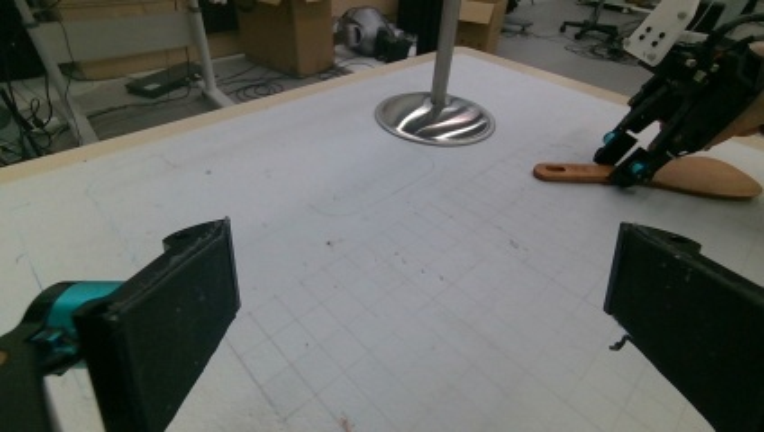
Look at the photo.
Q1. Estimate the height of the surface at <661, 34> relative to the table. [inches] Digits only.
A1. 5.5

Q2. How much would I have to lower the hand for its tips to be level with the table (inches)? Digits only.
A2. 5.3

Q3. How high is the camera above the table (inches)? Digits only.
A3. 8.4

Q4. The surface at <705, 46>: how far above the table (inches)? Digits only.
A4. 5.3

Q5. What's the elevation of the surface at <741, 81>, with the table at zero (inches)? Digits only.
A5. 4.6

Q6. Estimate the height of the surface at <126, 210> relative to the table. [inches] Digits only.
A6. 0.0

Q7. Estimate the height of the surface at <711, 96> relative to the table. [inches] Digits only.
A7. 3.9

